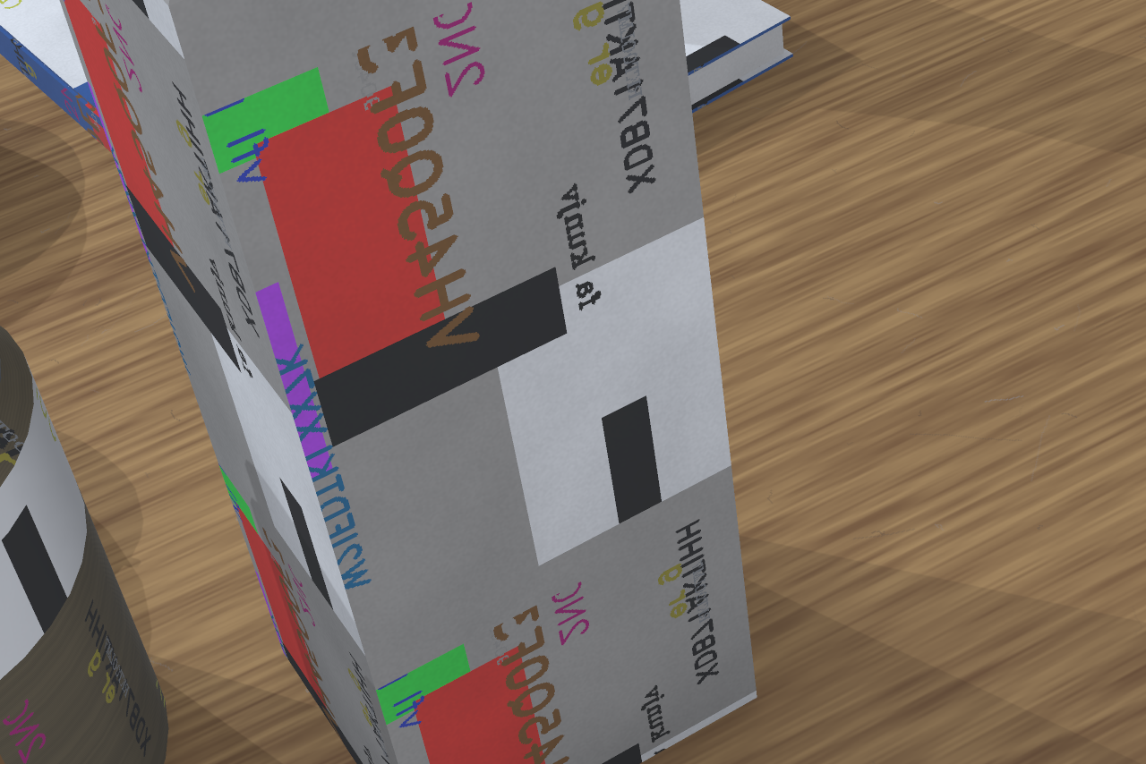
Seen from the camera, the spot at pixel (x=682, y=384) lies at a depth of 13.7 inches.
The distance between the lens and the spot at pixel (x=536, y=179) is 12.1 inches.
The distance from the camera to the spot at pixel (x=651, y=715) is 15.6 inches.
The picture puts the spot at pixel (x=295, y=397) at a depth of 12.1 inches.
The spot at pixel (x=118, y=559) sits 18.2 inches from the camera.
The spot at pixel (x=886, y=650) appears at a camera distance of 16.4 inches.
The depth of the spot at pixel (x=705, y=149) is 21.6 inches.
